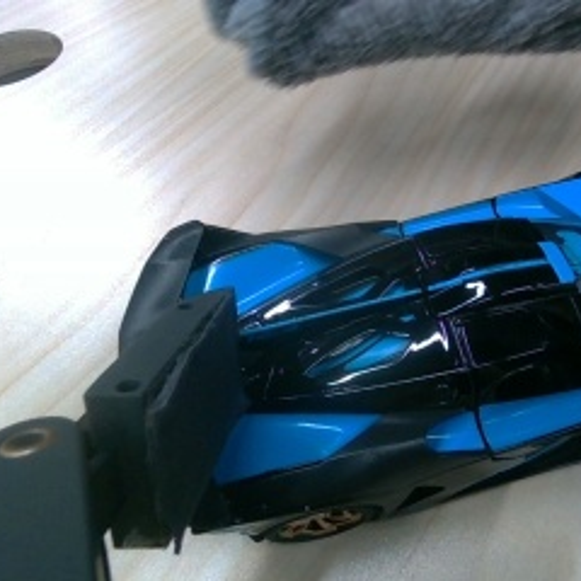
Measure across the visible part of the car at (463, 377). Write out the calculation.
Physical span: about 6.0 cm
Opposite edges: (441, 211), (479, 487)
Span in the image = sqrt((479 - 441)^2 + (487 - 211)^2) = 279 px
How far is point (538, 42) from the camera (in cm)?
15.3
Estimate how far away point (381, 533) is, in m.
0.112
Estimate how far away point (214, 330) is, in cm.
8.0
